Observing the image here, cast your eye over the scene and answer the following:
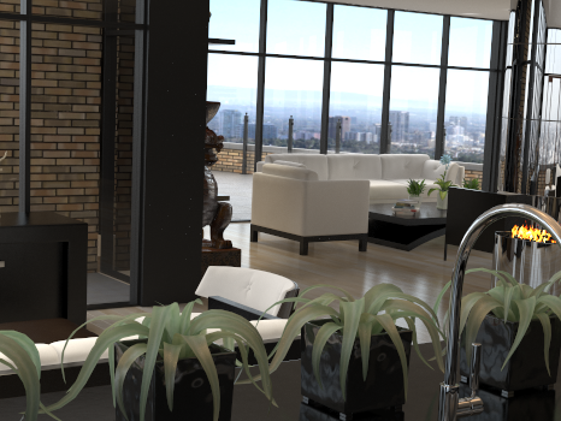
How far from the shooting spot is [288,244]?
11.3 meters

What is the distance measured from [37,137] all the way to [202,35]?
1.43 meters

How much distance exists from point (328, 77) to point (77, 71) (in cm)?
637

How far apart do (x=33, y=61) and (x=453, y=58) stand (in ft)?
27.8

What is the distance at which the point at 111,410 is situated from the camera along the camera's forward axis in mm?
1870

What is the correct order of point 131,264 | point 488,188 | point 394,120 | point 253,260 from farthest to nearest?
point 488,188 > point 394,120 > point 253,260 > point 131,264

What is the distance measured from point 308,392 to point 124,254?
5.98 meters

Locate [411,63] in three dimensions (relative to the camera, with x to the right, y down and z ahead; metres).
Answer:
(1.75, -1.97, 14.23)

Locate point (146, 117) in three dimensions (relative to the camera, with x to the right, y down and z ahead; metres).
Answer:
(-0.96, -0.67, 7.68)

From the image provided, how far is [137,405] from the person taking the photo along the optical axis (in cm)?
170

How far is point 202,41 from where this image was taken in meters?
7.85

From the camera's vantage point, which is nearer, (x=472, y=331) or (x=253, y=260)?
(x=472, y=331)

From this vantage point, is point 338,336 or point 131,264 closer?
point 338,336

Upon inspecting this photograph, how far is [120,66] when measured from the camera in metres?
7.63

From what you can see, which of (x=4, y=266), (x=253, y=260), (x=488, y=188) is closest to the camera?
(x=4, y=266)

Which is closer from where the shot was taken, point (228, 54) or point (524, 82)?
point (524, 82)

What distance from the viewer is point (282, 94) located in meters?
13.2

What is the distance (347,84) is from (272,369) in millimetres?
11995

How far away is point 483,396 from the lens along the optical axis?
80.5 inches

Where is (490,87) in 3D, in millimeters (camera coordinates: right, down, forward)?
(2996, -1755, 15098)

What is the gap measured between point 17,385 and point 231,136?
9682 millimetres

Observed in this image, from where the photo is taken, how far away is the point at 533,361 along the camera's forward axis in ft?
6.84

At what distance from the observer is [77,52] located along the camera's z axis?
744 cm
